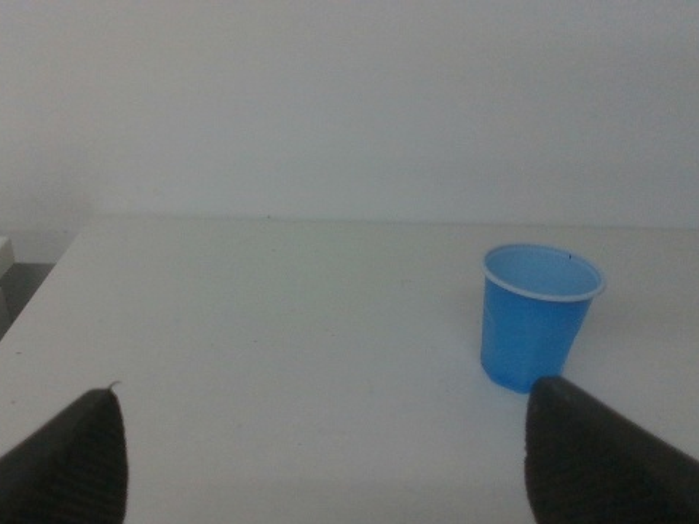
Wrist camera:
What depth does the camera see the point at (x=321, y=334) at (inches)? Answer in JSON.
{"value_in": 18.3}
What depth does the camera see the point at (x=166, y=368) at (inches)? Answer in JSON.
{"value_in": 16.5}
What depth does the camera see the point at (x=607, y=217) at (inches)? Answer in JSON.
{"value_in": 26.2}
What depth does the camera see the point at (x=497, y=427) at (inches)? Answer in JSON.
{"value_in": 15.3}
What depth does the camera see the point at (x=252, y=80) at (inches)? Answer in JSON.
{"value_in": 22.8}
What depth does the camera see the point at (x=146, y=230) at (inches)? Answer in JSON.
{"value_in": 24.0}
